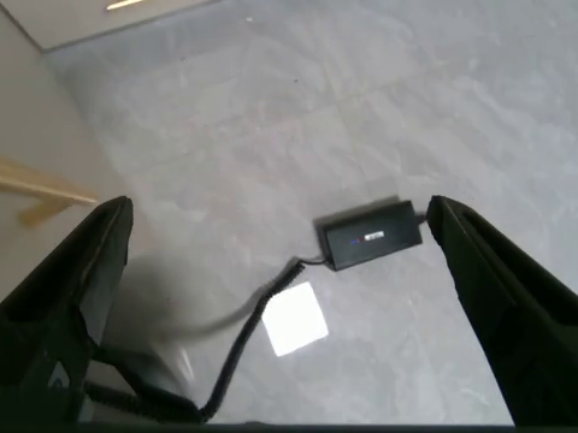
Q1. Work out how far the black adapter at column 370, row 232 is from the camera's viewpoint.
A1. 82.1 centimetres

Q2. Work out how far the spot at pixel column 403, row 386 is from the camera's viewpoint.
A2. 86.8 centimetres

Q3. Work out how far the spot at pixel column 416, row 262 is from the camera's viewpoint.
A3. 85.7 centimetres

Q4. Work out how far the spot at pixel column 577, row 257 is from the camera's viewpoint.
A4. 91.2 centimetres

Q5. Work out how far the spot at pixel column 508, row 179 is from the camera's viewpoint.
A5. 89.1 centimetres

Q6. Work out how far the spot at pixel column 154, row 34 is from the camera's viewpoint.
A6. 76.7 centimetres

